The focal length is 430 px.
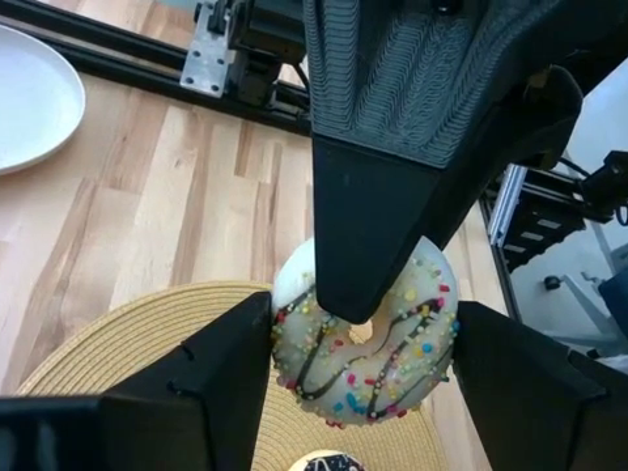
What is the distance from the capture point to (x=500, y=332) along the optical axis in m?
0.08

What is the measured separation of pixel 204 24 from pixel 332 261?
0.59 meters

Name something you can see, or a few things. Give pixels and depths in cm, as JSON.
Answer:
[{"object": "cream donut", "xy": [365, 336], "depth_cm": 9.4}]

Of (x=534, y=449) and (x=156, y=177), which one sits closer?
(x=534, y=449)

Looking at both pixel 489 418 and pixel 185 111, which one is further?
pixel 185 111

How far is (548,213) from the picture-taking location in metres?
0.69

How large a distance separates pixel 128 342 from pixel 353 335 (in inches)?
12.26

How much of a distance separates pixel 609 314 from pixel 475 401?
1.85 m

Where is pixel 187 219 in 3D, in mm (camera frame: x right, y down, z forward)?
(-128, -17, 436)

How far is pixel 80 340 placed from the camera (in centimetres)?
33.9

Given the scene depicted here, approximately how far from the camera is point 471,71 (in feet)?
0.23

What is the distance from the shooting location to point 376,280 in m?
0.08

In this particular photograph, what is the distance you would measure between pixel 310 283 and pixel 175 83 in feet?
1.58

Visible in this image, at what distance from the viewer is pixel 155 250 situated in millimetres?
405

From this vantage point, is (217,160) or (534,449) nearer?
(534,449)

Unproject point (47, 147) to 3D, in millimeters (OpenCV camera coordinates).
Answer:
(-251, -83, 404)

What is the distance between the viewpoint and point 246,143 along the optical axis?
52.0 cm

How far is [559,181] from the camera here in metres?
0.70
